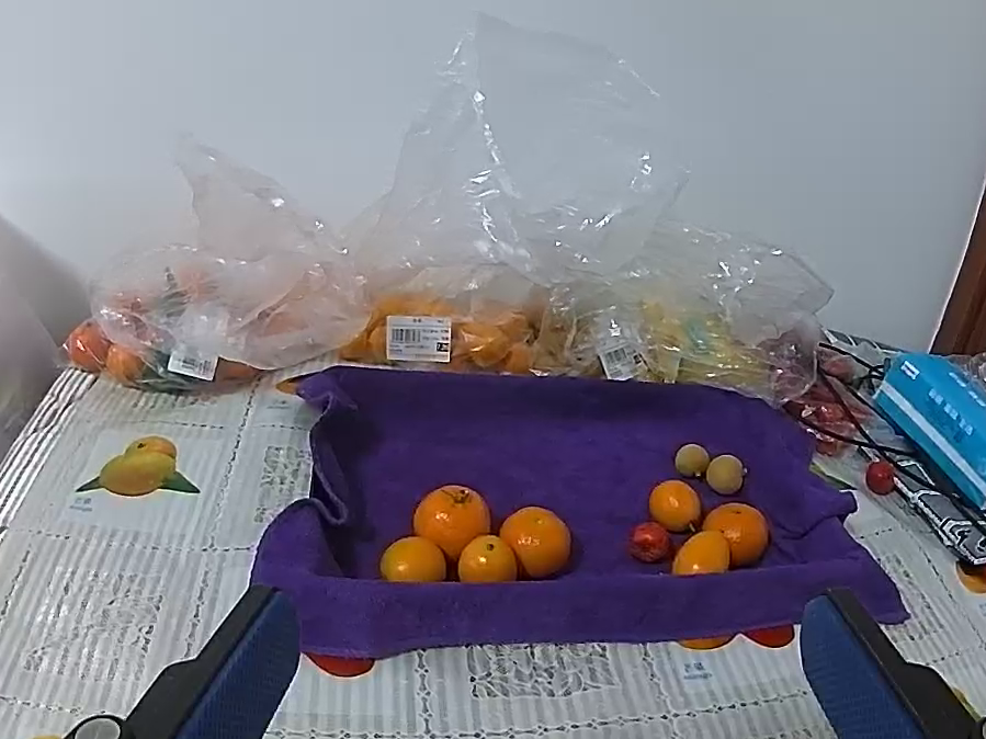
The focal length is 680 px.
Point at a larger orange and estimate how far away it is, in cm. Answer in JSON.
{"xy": [454, 511], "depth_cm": 36.5}
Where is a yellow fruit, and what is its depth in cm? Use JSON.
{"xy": [137, 472], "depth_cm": 38.8}
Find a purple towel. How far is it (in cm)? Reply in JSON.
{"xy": [582, 452], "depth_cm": 49.5}
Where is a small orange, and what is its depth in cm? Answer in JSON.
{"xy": [540, 541], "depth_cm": 36.9}
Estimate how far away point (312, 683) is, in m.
0.297
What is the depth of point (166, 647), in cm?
28.9
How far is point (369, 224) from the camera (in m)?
0.511
